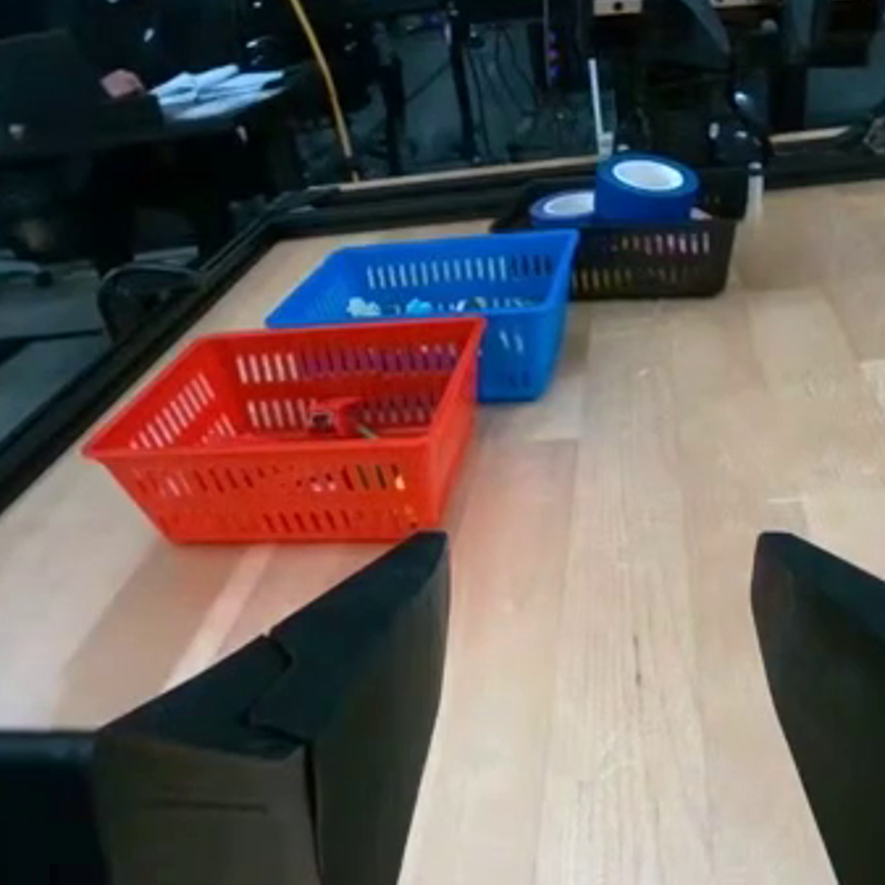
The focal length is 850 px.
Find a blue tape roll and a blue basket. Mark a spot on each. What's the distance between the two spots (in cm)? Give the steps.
Blue tape roll: at (644, 185), depth ≈ 52.9 cm
Blue basket: at (508, 269), depth ≈ 50.9 cm
Difference in the image plane ≈ 10.2 cm
Depth difference = 52.9 − 50.9 = 2.0 cm
Straight-line distance = √(difference in the image plane² + depth difference²) = √(10.2² + 2.0²) = 10.4 cm
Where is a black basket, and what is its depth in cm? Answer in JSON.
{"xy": [636, 258], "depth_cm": 52.0}
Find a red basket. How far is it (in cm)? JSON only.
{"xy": [216, 453], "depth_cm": 33.5}
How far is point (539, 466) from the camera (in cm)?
39.5
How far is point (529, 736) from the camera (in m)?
0.263
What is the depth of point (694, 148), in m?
0.538
